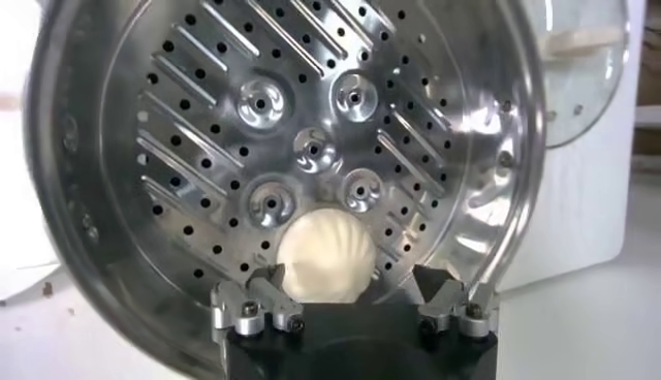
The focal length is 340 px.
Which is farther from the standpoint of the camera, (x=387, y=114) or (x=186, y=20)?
(x=387, y=114)

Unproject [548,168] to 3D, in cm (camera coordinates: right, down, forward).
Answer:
(35.0, -4.1, 55.4)

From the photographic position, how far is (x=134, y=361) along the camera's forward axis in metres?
0.381

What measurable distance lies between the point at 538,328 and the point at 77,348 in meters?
0.569

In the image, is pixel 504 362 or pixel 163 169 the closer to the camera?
pixel 163 169

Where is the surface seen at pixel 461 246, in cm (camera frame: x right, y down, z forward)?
(10.4, 4.3, 28.1)

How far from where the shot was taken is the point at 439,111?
0.940 feet

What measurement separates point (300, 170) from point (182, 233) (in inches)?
3.78

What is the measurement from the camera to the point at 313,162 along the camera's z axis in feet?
0.870

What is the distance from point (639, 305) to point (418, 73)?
513 mm

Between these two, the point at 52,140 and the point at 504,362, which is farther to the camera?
the point at 504,362

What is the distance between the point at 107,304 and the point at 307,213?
141 millimetres

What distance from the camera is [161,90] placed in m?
0.221

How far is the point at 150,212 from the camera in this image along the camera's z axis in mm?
231

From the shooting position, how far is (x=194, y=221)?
24.3cm

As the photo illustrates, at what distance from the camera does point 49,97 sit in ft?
0.510

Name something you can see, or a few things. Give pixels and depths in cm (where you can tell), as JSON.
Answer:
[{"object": "steamer floor", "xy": [311, 104], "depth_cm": 25.6}, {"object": "bun", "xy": [325, 258]}]

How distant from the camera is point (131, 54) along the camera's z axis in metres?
0.206
